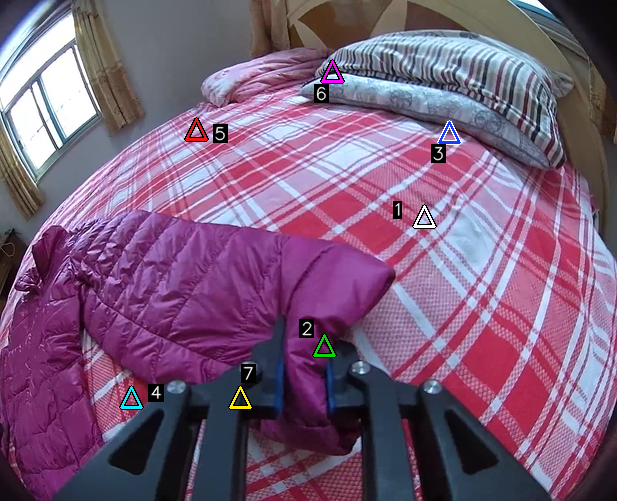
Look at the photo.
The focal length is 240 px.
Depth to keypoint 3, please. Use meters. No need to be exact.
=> 0.24 meters.
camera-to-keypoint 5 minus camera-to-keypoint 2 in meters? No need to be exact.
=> 0.52 meters.
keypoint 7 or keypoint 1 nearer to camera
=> Keypoint 7.
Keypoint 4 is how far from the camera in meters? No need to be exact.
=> 0.14 meters.
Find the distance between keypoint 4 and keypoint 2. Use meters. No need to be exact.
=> 0.18 meters.
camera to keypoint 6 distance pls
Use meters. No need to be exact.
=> 0.41 meters.
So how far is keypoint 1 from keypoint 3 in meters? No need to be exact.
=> 0.18 meters.
